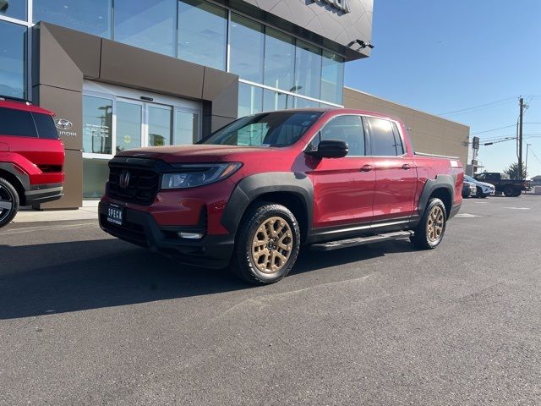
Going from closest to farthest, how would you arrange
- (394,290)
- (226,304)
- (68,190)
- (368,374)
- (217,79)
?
1. (368,374)
2. (226,304)
3. (394,290)
4. (68,190)
5. (217,79)

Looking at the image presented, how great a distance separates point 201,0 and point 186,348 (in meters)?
12.0

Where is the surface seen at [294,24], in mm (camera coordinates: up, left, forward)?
(6167, -835, 14680)

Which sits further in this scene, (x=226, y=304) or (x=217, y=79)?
(x=217, y=79)

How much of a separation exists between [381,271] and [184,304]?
2.60 metres

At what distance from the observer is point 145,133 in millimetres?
11969

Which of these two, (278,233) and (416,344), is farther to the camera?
(278,233)

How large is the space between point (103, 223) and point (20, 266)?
1071mm

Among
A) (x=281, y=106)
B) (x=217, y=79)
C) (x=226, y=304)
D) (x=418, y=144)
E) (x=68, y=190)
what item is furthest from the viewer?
(x=418, y=144)

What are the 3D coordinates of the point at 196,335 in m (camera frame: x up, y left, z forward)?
(-0.99, 0.55, 3.15)

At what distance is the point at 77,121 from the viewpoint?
32.6 ft

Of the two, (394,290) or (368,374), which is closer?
(368,374)

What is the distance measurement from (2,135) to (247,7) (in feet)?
29.9

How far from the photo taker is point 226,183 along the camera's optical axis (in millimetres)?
3906

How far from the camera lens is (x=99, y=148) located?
36.2ft

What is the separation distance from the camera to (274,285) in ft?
14.5

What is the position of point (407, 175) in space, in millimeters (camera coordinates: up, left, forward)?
(383, -1914, 5902)

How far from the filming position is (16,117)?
22.4 ft

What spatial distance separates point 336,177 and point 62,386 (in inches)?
133

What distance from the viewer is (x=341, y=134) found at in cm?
518

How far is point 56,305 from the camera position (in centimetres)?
360

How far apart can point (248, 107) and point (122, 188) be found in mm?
10482

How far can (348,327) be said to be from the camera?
3439mm
